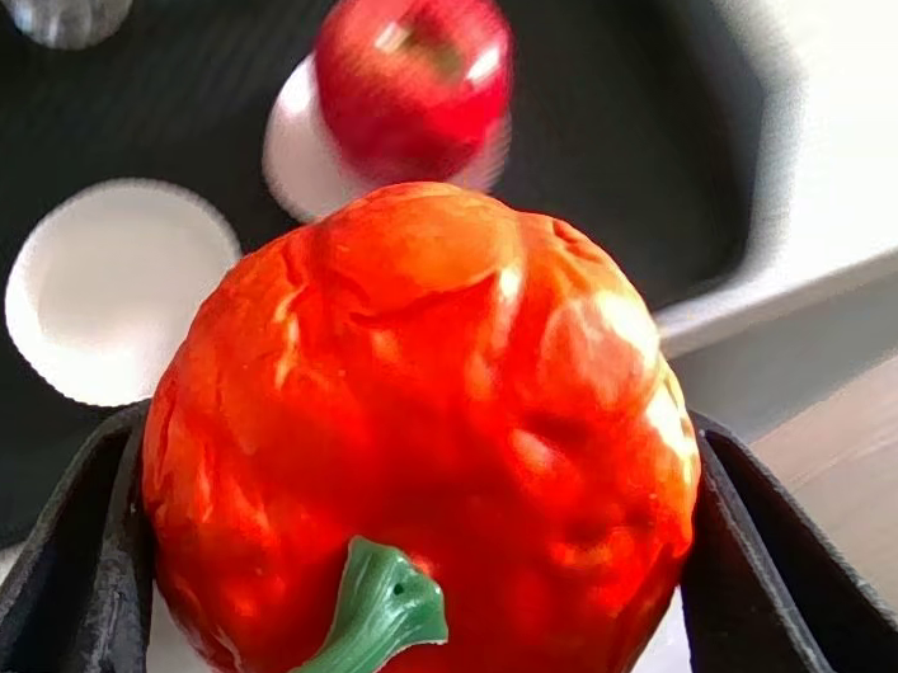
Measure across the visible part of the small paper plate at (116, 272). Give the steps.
Physical size ≈ 10.4 cm
Opposite edges: (47, 381), (172, 185)
Size in the image = √((172 − 47)² + (381 − 185)²) = 232 px
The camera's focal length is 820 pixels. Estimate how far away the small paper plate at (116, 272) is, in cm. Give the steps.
Distance = focal length × physical size / size in the image = 820 × 10.4 / 232 = 36.8 cm
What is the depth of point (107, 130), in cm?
39.4
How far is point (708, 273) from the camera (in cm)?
35.0
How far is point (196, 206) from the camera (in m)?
0.361
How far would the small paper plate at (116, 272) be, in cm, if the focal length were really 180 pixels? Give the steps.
Distance = focal length × physical size / size in the image = 180 × 10.4 / 232 = 8.1 cm
